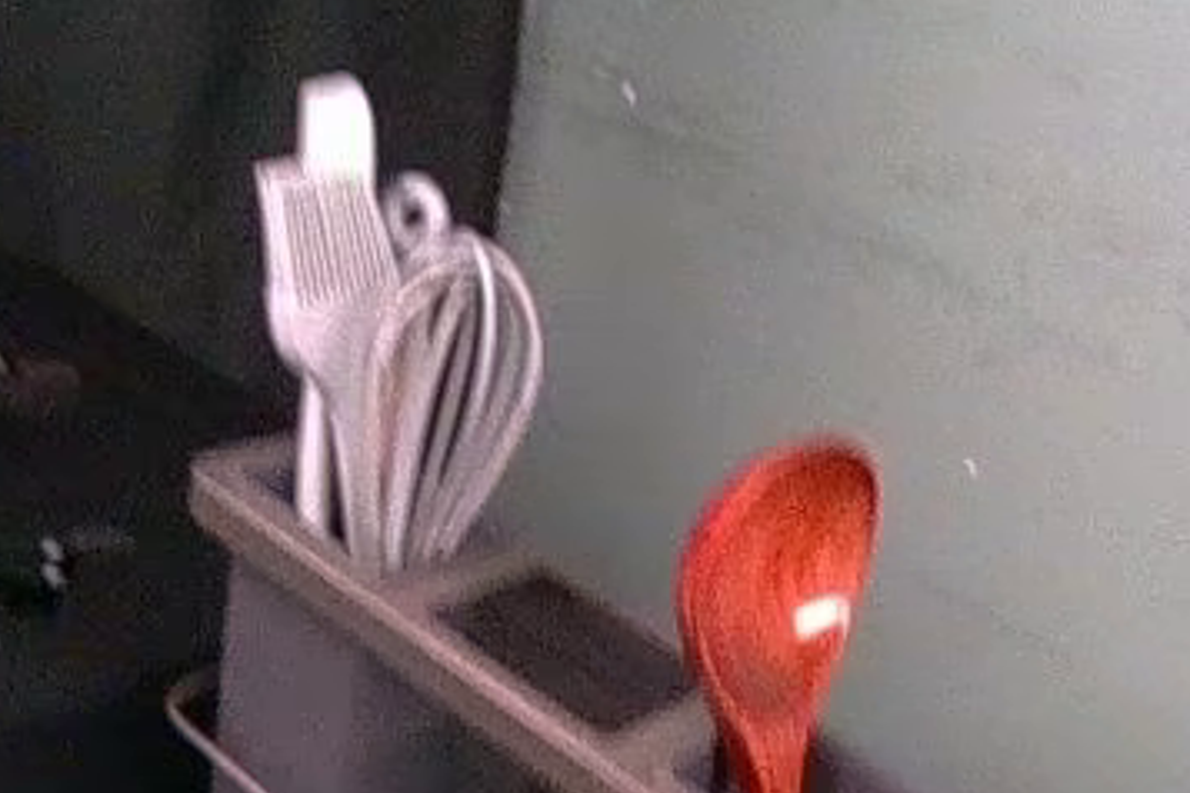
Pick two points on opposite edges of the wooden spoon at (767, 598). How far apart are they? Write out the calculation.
Real size: about 7.4 cm
Edges: (727, 759), (806, 442)
Size in pixels = sqrt((806 - 727)^2 + (759 - 442)^2) = 327 px
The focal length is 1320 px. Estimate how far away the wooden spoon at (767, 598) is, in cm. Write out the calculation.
Depth = focal length * real size / size in pixels = 1320 * 7.4 / 327 = 29.9 cm
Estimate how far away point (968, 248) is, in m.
0.81
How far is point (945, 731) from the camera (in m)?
0.91
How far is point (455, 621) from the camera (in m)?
0.33
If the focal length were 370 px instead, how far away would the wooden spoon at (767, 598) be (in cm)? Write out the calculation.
Depth = focal length * real size / size in pixels = 370 * 7.4 / 327 = 8.4 cm
